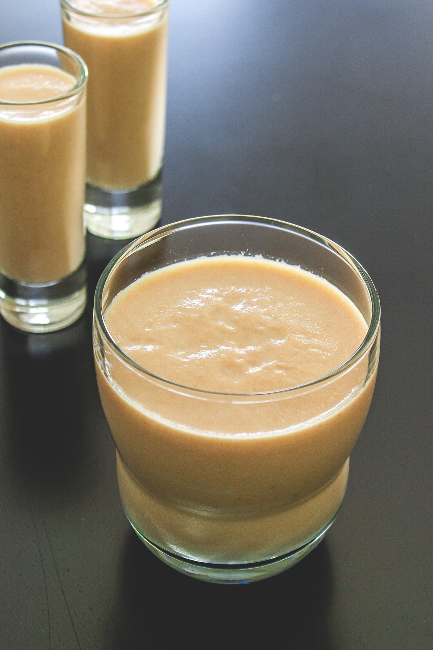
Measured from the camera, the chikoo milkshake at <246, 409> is 13.4 in away.
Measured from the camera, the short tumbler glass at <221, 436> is 13.4 in away.
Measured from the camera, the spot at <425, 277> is 19.7 in away.
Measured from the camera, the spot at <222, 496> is 13.9 in away.
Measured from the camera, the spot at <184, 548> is 15.0 in away.
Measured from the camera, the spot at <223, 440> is 13.4 in away.
